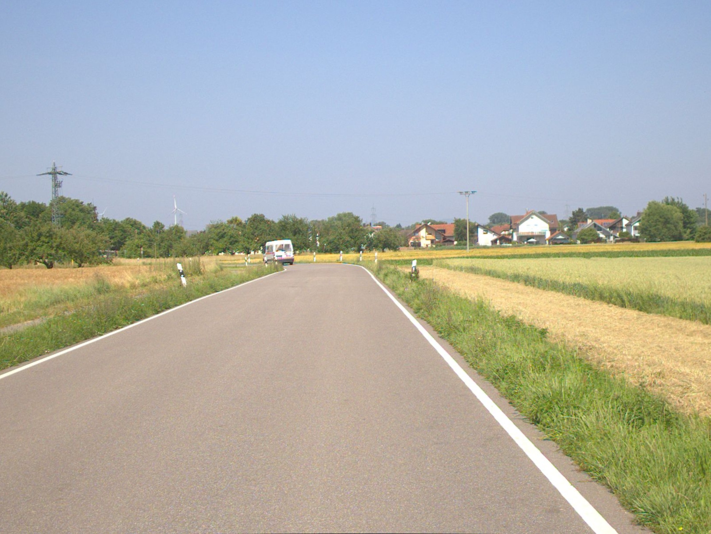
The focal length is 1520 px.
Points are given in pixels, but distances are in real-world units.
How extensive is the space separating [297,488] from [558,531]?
6.81ft

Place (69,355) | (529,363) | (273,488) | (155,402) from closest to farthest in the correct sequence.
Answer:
1. (273,488)
2. (155,402)
3. (529,363)
4. (69,355)

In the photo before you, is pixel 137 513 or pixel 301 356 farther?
pixel 301 356

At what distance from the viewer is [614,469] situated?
9683mm

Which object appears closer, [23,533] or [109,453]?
[23,533]

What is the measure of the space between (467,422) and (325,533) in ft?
16.6

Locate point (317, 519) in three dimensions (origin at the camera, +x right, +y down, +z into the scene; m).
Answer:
(-0.21, 1.38, 8.34)

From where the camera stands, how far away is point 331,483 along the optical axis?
9583mm

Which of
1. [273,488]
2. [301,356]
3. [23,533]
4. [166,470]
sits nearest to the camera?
[23,533]

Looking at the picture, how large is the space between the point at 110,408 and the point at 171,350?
7507mm

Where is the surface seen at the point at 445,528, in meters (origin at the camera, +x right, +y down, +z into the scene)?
(0.47, 1.38, 8.06)

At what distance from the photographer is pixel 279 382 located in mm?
16388

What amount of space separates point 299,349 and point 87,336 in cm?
573

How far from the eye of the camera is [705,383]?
18786 millimetres

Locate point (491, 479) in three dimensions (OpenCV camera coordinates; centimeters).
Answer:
(87, 135, 977)

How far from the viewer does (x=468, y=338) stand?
73.9ft

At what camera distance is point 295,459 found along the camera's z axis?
10.6 metres

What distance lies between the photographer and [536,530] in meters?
8.05

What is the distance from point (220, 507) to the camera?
870cm

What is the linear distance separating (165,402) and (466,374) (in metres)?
4.26

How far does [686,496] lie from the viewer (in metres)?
8.19

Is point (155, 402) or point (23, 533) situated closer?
point (23, 533)

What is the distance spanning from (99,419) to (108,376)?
15.4ft
